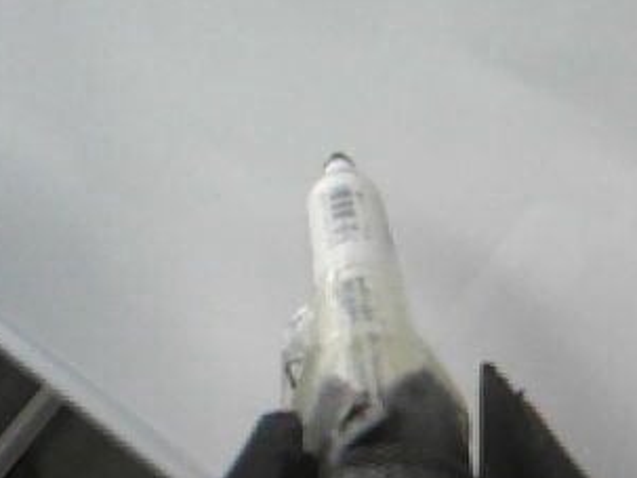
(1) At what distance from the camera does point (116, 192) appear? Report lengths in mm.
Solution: 434 mm from the camera.
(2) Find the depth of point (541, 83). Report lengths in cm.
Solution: Close to 27.7 cm.
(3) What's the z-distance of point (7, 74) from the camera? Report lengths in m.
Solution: Close to 0.448 m.
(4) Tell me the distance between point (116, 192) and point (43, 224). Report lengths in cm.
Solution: Best guess: 6.6 cm.
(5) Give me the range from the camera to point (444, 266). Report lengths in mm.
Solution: 330 mm, roughly.
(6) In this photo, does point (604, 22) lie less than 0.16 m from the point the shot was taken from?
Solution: Nope.
